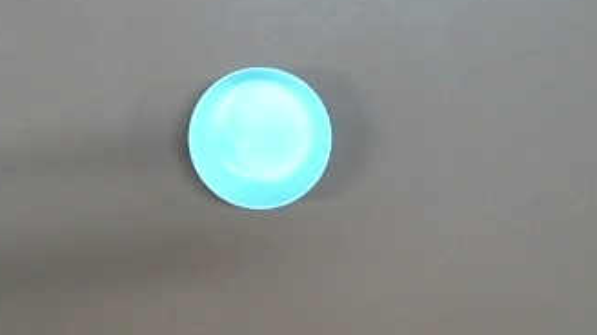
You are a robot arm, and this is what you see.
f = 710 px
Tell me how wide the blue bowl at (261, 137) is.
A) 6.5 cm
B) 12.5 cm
B) 12.5 cm
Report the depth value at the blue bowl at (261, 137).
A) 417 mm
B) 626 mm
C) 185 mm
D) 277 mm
B) 626 mm
